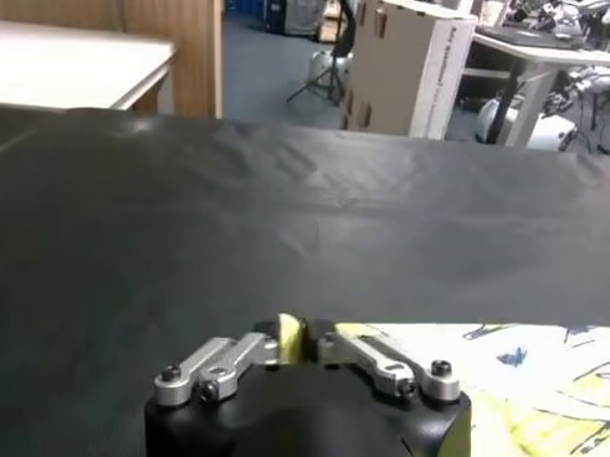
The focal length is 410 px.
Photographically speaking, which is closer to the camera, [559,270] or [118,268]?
[118,268]

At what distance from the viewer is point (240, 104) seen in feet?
10.17

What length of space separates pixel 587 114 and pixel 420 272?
417.6 cm

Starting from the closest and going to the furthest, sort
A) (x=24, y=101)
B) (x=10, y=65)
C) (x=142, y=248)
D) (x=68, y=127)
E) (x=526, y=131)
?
(x=142, y=248) → (x=68, y=127) → (x=24, y=101) → (x=10, y=65) → (x=526, y=131)

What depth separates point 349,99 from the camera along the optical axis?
5.666ft

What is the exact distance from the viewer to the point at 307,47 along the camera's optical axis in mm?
5031

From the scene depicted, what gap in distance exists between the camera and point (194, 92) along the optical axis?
3.368 feet

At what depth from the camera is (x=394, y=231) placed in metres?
0.36

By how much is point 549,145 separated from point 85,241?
2.98m

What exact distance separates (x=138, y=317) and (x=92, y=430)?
0.07 meters

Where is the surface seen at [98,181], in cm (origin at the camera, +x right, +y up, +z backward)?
(-19.2, 4.3, -36.6)

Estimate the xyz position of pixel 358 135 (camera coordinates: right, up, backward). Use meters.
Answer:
(0.067, 0.118, -0.527)

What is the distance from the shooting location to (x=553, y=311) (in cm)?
29.7

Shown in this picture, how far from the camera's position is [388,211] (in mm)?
382

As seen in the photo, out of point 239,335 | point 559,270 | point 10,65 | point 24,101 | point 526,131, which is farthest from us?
point 526,131

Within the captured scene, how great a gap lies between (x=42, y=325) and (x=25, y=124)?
0.33 m

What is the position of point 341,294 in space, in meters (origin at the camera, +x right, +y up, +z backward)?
(0.024, -0.046, -0.284)

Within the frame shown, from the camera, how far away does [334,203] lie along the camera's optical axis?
0.38 m

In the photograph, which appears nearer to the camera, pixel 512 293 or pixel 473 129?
pixel 512 293

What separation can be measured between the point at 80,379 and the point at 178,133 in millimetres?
334

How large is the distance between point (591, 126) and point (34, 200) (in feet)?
13.32

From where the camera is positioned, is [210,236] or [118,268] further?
[210,236]

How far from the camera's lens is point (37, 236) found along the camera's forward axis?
293 millimetres
